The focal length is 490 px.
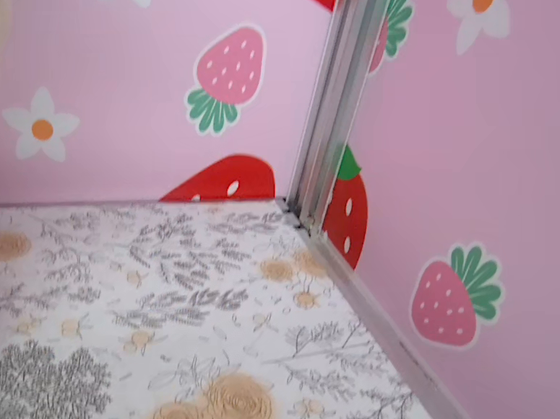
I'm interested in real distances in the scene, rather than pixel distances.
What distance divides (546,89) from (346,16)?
201mm

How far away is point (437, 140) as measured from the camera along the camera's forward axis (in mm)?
410

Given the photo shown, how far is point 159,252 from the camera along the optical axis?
395mm

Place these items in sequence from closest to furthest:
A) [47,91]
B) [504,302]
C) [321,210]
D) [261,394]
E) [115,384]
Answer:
[115,384]
[261,394]
[504,302]
[47,91]
[321,210]

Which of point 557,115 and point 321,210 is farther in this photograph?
point 321,210

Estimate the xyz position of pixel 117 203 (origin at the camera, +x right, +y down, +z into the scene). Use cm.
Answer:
(-15.7, -0.5, 44.9)

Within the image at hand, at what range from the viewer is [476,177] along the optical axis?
1.233 feet

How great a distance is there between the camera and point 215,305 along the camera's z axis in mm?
357

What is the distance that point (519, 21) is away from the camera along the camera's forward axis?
0.35m

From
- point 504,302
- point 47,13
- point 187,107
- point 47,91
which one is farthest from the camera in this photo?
point 187,107

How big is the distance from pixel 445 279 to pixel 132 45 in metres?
0.31

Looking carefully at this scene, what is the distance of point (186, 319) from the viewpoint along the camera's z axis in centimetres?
33.7

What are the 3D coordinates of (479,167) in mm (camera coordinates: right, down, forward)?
(133, -24, 374)

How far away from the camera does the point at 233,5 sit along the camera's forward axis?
44.7 centimetres

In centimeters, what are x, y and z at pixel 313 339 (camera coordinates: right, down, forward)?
(2.2, 8.9, 35.3)

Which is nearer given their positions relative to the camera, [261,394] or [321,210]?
[261,394]

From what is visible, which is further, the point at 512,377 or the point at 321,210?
the point at 321,210

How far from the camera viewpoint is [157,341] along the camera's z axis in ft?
1.02

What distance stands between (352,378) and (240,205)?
21.8cm

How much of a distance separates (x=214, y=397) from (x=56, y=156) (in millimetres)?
275

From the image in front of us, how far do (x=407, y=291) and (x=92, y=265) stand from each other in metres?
0.27

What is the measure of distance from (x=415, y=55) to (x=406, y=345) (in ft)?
0.71

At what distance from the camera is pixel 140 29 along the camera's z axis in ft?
1.38
